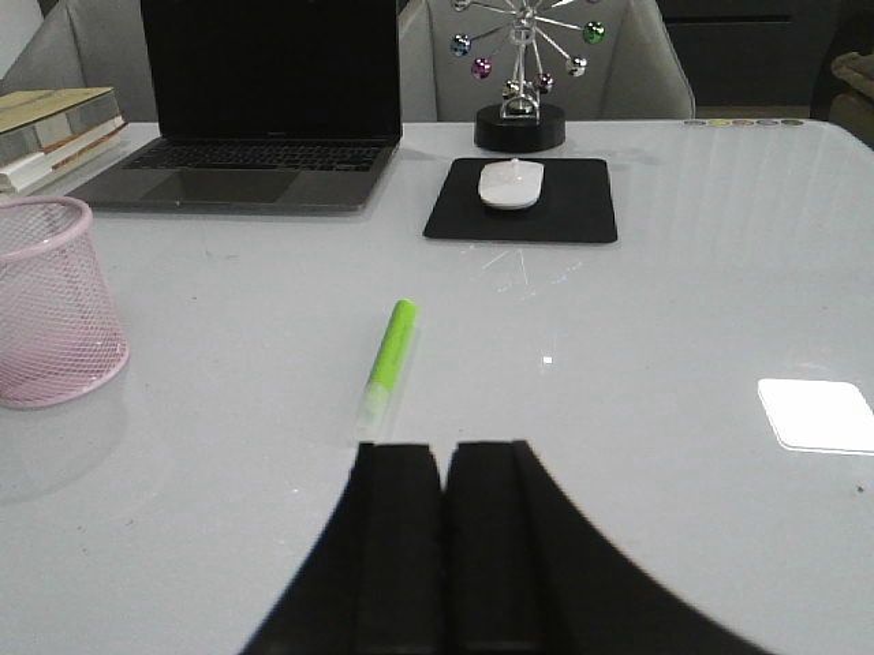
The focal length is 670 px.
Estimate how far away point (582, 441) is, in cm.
35.5
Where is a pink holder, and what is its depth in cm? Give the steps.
Pixel: (47, 304)
Edges: (64, 197), (64, 401)
Apparent span = 401 − 197 = 204 px
Real span ≈ 12.5 cm
Distance = focal length × real span ÷ apparent span = 670 × 12.5 ÷ 204 = 41.1 cm
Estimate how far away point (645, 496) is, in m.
0.322
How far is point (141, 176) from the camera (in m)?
0.707
